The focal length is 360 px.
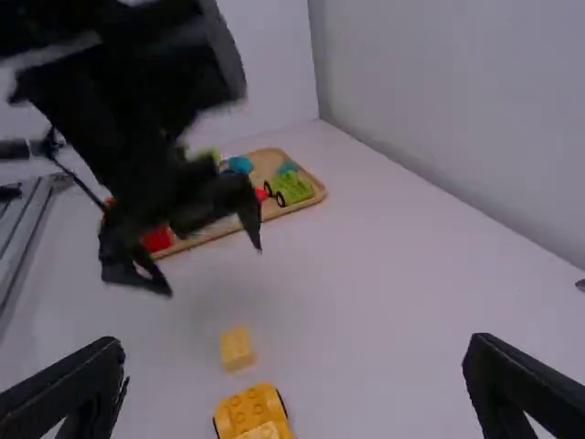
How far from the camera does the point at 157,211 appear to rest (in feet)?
0.864

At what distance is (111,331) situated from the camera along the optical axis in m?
0.431

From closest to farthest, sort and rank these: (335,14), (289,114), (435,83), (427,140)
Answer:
(435,83)
(427,140)
(335,14)
(289,114)

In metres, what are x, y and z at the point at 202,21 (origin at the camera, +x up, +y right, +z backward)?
(0.106, -0.048, -0.186)

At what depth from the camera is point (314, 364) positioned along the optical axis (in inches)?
14.15

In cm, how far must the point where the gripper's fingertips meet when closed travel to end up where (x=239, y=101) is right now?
16.3

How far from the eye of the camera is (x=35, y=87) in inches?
7.76

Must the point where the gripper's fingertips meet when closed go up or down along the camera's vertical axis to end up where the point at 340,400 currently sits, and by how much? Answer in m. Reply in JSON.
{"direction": "down", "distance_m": 0.126}

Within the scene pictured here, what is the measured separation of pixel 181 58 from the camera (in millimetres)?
192

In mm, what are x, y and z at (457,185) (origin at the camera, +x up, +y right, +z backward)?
(65, 274, -597)

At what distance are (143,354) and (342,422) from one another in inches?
8.98

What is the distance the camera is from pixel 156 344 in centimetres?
40.7

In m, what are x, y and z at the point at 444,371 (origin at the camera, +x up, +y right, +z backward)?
(-0.139, 0.142, -0.335)

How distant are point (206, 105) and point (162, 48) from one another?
36 mm

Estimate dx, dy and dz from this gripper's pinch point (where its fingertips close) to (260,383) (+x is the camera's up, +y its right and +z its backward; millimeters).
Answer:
(-112, -31, -233)

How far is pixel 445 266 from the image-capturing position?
1.476 feet

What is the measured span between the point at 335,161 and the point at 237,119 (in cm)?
30.2

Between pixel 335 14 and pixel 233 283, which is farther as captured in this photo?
pixel 335 14

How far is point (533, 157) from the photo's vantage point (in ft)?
1.497

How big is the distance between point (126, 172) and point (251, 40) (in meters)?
0.696

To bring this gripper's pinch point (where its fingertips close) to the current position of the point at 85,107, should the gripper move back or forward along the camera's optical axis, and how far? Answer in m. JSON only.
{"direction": "forward", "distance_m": 0.111}

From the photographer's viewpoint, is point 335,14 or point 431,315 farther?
point 335,14

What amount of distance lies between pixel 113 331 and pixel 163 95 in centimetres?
33.9

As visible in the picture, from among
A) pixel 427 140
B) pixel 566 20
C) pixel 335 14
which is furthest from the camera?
pixel 335 14

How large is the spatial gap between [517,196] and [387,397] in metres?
0.345

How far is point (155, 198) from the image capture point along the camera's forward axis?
10.09 inches

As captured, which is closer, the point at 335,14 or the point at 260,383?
the point at 260,383
